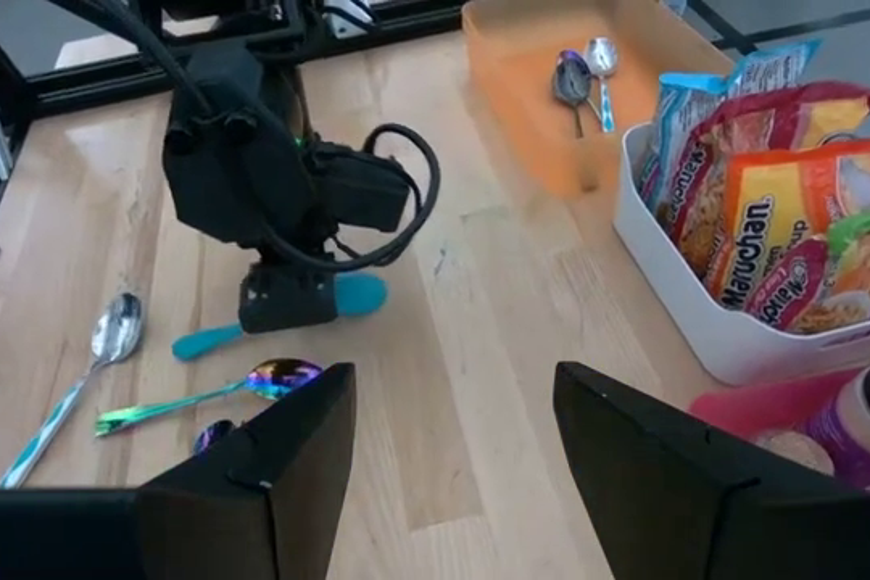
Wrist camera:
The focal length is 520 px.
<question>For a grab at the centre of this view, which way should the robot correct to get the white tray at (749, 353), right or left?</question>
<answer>Right</answer>
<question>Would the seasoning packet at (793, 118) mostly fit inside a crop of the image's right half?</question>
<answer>Yes</answer>
